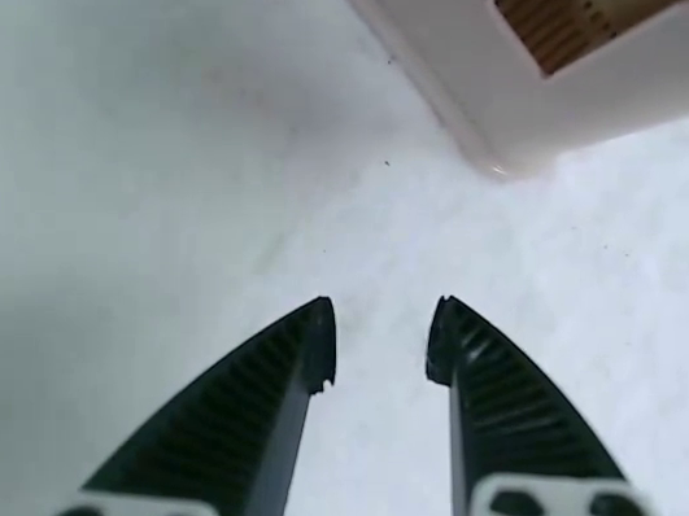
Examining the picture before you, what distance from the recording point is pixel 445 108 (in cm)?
18.9

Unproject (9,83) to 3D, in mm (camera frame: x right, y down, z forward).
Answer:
(-96, -50, 174)

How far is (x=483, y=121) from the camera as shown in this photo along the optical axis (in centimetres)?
17.8

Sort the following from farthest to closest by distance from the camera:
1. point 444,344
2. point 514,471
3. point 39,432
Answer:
1. point 39,432
2. point 444,344
3. point 514,471

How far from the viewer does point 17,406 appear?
171 millimetres

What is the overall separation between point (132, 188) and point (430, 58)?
3.83 inches

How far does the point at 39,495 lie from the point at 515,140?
0.170m

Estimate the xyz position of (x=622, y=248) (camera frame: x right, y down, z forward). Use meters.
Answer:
(0.099, -0.003, 0.203)

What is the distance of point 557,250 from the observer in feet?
0.653

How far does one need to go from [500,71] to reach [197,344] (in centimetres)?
11.6

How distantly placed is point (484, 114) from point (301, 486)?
12.7cm

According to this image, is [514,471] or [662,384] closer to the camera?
[514,471]

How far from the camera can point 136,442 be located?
0.092 m

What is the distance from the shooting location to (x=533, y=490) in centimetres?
7.8

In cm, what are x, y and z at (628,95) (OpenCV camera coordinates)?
(6.1, -3.5, 12.2)

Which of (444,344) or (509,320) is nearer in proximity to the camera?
(444,344)

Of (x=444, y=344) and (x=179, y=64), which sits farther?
(x=179, y=64)

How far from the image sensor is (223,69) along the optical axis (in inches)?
7.23

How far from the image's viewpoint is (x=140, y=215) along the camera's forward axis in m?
0.178

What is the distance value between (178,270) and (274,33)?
3.15 inches

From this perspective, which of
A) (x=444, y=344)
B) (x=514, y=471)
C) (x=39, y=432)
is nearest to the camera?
(x=514, y=471)

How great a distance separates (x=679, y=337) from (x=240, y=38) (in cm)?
18.3

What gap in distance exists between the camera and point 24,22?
0.176m
